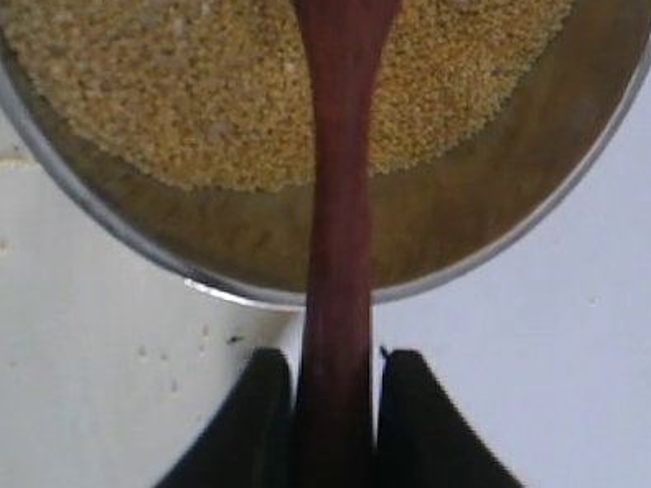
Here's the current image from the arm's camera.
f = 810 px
Query: Which of point [295, 190] and point [200, 319] is at the front, depth-wise?
Result: Point [295, 190]
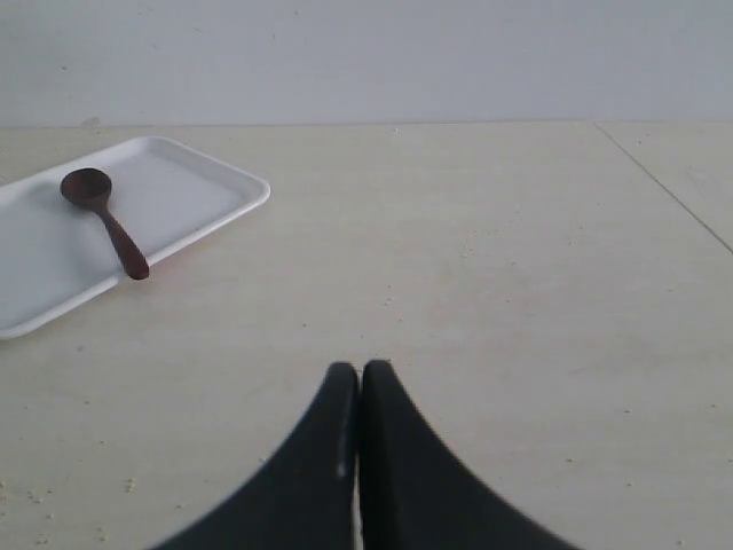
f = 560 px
Query: Which of point [68, 364] and point [661, 298] is at the front, depth-wise?
Result: Point [68, 364]
